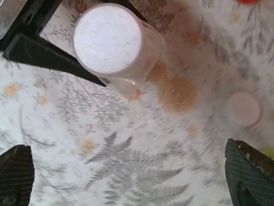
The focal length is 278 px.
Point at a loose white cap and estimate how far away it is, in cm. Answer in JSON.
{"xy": [244, 107], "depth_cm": 31.9}
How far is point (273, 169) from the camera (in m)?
0.069
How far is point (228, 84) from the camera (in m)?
0.337
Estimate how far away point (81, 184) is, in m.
0.305
